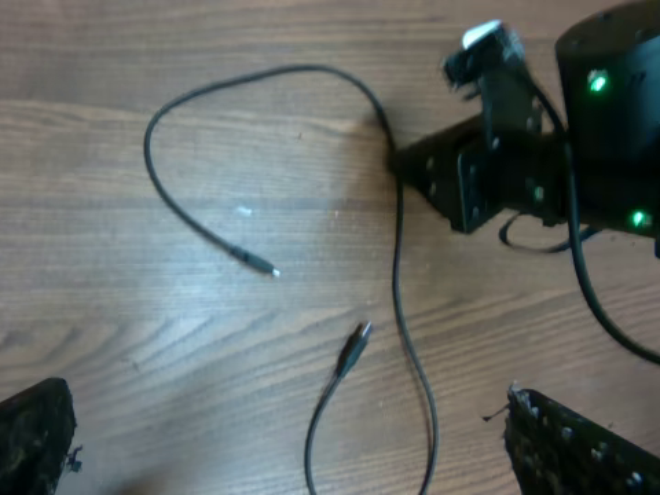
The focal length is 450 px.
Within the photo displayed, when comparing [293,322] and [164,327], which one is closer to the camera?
[164,327]

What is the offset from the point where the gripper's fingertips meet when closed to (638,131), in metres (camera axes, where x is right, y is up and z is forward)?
(0.158, 0.090, 0.133)

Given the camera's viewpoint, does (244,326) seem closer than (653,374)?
Yes

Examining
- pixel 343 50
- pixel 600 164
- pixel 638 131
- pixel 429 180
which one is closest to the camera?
pixel 638 131

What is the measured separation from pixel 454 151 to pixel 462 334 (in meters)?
0.182

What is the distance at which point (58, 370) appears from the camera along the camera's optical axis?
28.4 cm

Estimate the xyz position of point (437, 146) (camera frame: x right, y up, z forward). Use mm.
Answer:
(76, 72, 325)

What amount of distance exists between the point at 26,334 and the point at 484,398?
1.224 feet

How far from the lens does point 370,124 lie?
408 millimetres

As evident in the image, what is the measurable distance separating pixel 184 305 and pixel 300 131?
17.3 cm

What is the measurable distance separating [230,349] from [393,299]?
5.77 inches

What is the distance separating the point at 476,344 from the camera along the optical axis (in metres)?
0.418

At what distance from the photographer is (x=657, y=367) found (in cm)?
50.7

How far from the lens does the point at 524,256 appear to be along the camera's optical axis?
0.456 m

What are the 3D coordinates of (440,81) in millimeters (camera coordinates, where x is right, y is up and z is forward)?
(108, 163, 448)

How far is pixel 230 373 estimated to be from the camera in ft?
1.076

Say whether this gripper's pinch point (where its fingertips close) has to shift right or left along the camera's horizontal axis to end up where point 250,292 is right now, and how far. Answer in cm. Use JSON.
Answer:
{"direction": "left", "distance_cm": 5.3}

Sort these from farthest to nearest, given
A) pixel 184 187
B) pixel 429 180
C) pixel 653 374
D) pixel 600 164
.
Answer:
pixel 653 374 → pixel 429 180 → pixel 184 187 → pixel 600 164

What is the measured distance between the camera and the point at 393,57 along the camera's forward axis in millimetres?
430

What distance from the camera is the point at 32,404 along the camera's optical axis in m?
0.076

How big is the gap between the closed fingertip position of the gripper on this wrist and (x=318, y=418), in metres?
0.274

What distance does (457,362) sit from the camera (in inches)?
16.04

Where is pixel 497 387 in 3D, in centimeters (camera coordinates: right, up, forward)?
(15.2, -12.8, 42.0)

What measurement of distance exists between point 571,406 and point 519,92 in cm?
31.2

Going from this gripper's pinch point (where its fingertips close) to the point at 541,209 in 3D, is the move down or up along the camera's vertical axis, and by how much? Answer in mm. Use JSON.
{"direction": "up", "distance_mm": 58}

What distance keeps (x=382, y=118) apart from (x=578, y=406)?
339 mm

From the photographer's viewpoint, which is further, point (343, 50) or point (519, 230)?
point (519, 230)
